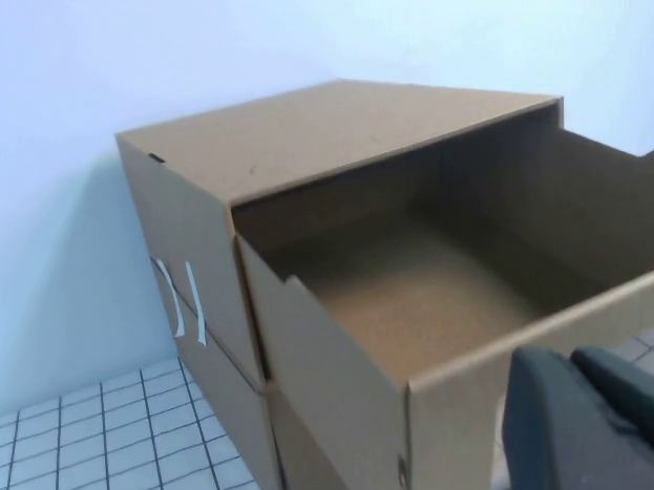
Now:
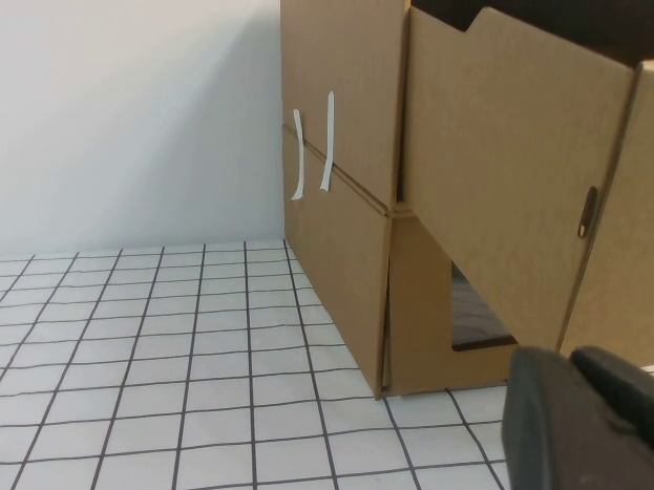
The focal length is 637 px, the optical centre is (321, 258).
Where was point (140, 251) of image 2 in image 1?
[37, 409]
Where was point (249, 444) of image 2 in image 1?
out of view
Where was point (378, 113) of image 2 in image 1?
[231, 309]
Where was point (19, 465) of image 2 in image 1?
out of view
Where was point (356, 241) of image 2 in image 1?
[241, 401]
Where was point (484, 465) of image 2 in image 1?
out of view
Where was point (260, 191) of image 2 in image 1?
[144, 322]
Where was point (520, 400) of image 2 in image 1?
on the gripper
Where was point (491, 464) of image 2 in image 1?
out of view
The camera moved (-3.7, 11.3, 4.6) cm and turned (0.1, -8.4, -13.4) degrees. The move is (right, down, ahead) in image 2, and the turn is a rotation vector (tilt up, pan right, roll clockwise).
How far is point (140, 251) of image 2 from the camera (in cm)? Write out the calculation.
Match in image 1: (37, 409)
Lens distortion: small
Without the rotation = (37, 409) rotated by (-0.1, 8.4, 13.4) degrees = (117, 346)
Disparity in y = 346 - 251 = 95 px
Pixels from centre = 346 - 258 = 88 px
Depth = (focal length × move down - pixels from centre × move ahead) / disparity = (637 × 11.3 - 88 × 4.6) / 95 = (7198.1 - 404.8) / 95 = 6793.3 / 95 = 71.5 cm
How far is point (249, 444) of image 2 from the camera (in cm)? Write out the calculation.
Match in image 1: out of view, so can't triangulate
Estimated depth ≈ 39.4 cm
